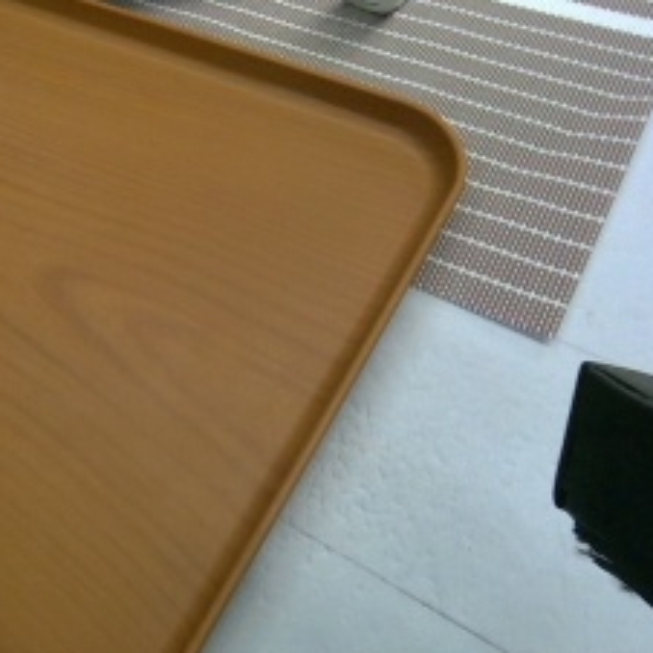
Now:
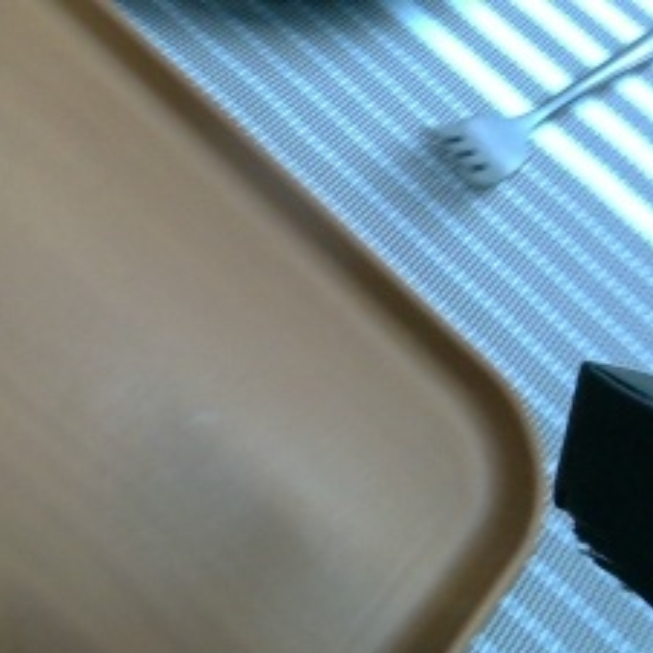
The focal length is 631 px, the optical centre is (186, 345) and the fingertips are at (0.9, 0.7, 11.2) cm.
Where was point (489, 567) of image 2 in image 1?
[430, 215]
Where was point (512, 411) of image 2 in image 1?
[437, 126]
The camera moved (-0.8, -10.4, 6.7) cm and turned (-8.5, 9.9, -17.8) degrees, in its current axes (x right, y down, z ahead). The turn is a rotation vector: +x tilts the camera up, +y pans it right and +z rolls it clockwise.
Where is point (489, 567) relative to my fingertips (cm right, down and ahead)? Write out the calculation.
Match in image 1: (430, 215)
Lens distortion: small
Without the rotation = (430, 215) rotated by (8.5, -9.9, 17.8) degrees = (360, 189)
Shift in y = 189 - 567 = -378 px
Pixels from centre = 189 - 345 = -156 px
Depth = (focal length × move down - pixels from centre × move ahead) / shift = (631 × (-10.4) - (-156) × 6.7) / (-378) = (-6562.4 - (-1045.2)) / (-378) = -5517.2 / (-378) = 14.6 cm
Right of the camera = (x - centre x) × depth / focal length = (489 - 186) × 14.6 / 631 = 7.0 cm
Down from the camera = (y - centre y) × depth / focal length = (567 - 345) × 14.6 / 631 = 5.1 cm
From the fingertips = (right, down, depth) - fingertips = (7.0, 5.1, 14.6) - (0.9, 0.7, 11.2) = (6.1, 4.4, 3.4) cm
Between the fingers? no
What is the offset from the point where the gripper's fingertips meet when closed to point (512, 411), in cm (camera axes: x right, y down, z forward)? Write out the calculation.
Match in image 1: (437, 126)
Lens distortion: small
Without the rotation = (437, 126) rotated by (8.5, -9.9, 17.8) degrees = (396, 106)
Shift in y = 106 - 411 = -305 px
Pixels from centre = 106 - 345 = -239 px
Depth = (focal length × move down - pixels from centre × move ahead) / shift = (631 × (-10.4) - (-239) × 6.7) / (-305) = (-6562.4 - (-1601.3)) / (-305) = -4961.1 / (-305) = 16.3 cm
Right of the camera = (x - centre x) × depth / focal length = (512 - 186) × 16.3 / 631 = 8.4 cm
Down from the camera = (y - centre y) × depth / focal length = (411 - 345) × 16.3 / 631 = 1.7 cm
From the fingertips = (right, down, depth) - fingertips = (8.4, 1.7, 16.3) - (0.9, 0.7, 11.2) = (7.5, 1.0, 5.1) cm
Between the fingers? no
